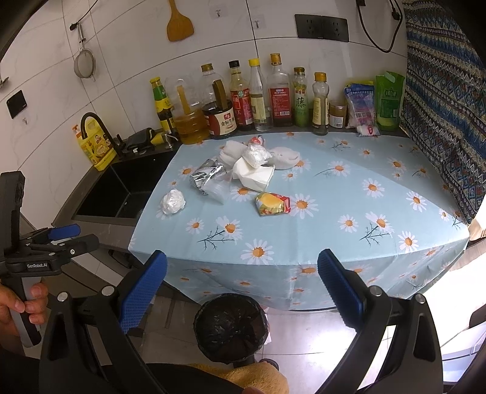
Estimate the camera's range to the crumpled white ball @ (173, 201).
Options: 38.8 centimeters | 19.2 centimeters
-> 38.8 centimeters
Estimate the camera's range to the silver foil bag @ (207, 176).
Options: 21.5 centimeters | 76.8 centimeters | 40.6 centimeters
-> 40.6 centimeters
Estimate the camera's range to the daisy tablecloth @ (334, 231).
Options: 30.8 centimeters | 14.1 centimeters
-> 30.8 centimeters
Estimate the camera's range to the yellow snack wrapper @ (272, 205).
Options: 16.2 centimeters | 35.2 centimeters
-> 35.2 centimeters
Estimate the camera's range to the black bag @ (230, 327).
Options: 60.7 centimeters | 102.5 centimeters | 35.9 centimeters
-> 60.7 centimeters
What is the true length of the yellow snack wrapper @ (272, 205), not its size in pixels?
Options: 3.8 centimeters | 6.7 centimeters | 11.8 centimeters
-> 6.7 centimeters
